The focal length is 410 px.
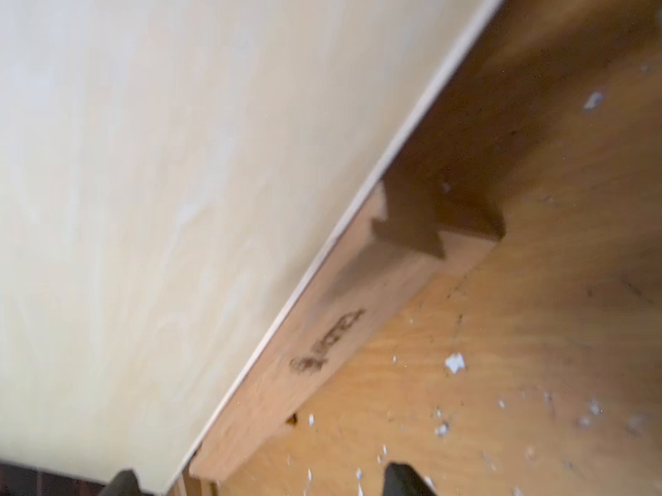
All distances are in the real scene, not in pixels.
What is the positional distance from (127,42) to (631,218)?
0.116m

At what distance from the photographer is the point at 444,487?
0.501 feet

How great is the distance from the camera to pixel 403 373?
0.550ft

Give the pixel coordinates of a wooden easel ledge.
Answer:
(347, 324)

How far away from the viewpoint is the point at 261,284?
0.136 metres

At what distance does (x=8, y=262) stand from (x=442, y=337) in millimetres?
143

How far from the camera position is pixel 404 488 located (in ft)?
0.285

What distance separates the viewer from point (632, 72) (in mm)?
112

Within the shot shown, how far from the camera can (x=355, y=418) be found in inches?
7.48

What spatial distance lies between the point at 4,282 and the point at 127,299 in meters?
0.039

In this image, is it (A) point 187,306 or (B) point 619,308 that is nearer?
(B) point 619,308

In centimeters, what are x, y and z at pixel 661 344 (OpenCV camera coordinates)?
(7.1, 2.0, 10.8)

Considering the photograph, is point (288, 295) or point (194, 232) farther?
point (288, 295)

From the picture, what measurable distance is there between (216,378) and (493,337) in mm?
115

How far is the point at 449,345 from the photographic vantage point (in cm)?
15.1

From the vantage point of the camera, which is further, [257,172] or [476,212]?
[476,212]

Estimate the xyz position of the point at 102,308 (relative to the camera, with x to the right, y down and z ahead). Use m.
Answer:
(-0.079, 0.020, 0.130)

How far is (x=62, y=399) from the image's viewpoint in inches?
7.48
